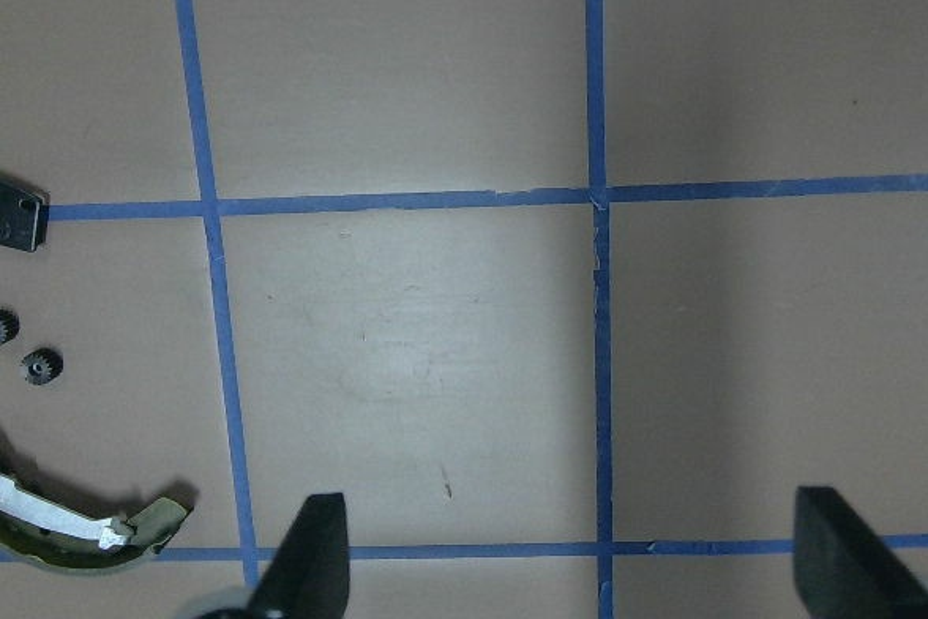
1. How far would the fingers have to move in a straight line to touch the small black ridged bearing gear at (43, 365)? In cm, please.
43.6 cm
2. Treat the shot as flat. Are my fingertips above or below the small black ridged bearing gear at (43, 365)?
below
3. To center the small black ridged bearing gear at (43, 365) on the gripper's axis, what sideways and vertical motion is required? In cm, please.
31.1 cm to the left and 5.3 cm down
